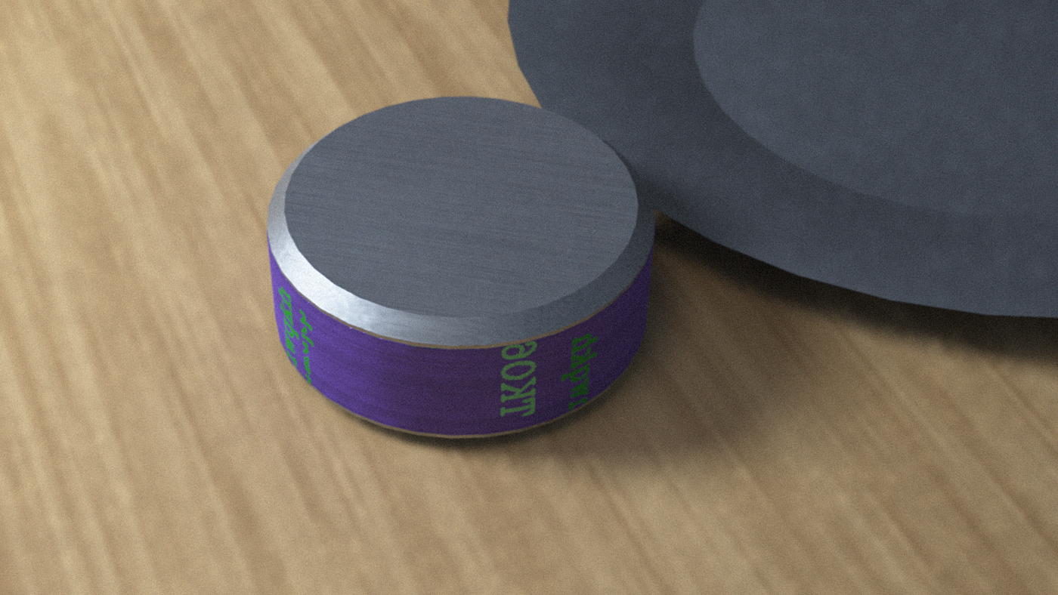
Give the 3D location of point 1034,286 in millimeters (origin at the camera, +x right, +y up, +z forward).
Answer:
(114, 2, 400)

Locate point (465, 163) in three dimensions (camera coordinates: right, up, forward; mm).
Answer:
(-14, 30, 395)

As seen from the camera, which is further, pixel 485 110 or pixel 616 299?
pixel 485 110

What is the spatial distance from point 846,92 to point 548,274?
0.142 metres

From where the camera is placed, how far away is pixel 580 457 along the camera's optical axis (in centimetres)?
37.7

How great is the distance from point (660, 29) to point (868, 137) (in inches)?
2.68

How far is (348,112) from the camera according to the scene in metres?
0.468

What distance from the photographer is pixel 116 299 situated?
1.349ft

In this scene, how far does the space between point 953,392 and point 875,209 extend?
0.057m

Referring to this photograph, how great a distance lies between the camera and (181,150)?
0.454 m

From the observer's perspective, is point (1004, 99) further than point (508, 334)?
Yes

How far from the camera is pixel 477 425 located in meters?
0.373

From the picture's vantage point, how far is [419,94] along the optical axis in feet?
1.558

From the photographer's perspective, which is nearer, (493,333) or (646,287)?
(493,333)

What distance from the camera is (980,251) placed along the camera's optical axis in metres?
0.414

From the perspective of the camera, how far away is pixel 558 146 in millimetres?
401

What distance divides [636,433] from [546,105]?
0.101 metres
